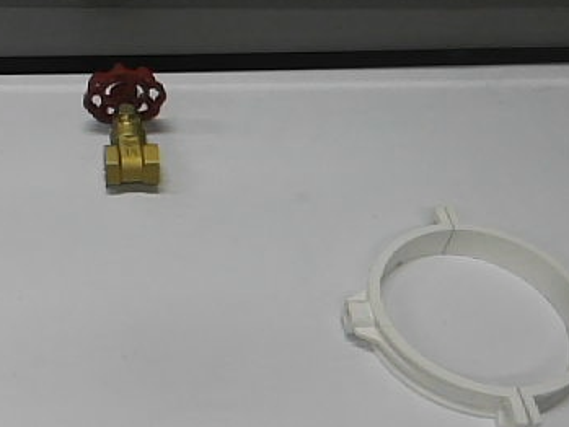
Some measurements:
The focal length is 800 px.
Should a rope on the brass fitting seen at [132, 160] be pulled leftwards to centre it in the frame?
no
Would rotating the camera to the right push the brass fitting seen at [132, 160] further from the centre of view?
yes
